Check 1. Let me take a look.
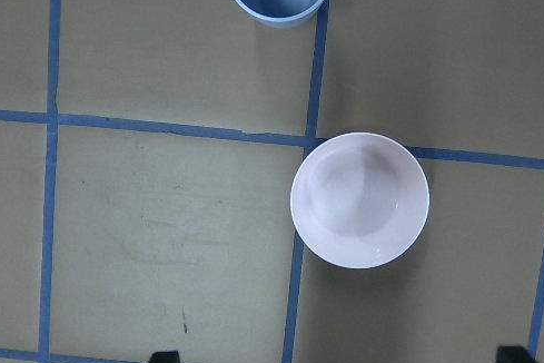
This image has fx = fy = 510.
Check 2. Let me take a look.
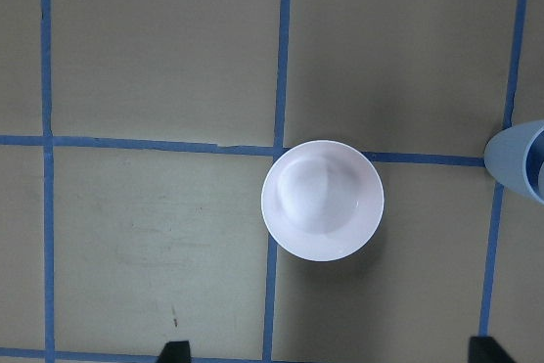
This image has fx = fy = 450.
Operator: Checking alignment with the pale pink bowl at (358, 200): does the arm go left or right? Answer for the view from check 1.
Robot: Right.
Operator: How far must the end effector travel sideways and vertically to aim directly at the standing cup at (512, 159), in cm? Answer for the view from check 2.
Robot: 18.6 cm right / 5.4 cm up.
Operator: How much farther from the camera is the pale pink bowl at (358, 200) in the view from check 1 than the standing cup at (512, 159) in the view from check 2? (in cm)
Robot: 8.1 cm.
